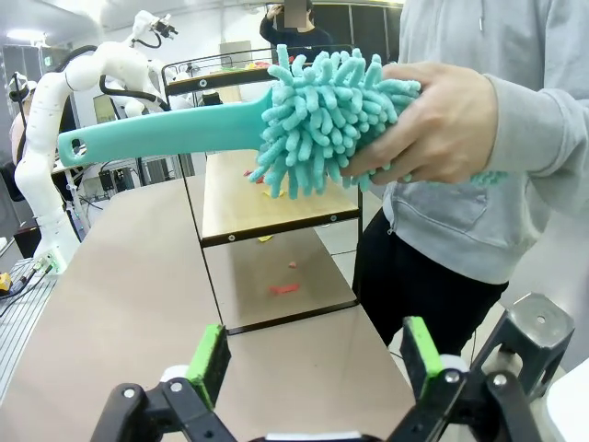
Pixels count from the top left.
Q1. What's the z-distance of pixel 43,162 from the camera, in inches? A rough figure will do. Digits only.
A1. 31

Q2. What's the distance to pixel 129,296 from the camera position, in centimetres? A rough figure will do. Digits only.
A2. 59

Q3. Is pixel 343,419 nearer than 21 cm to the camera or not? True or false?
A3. false

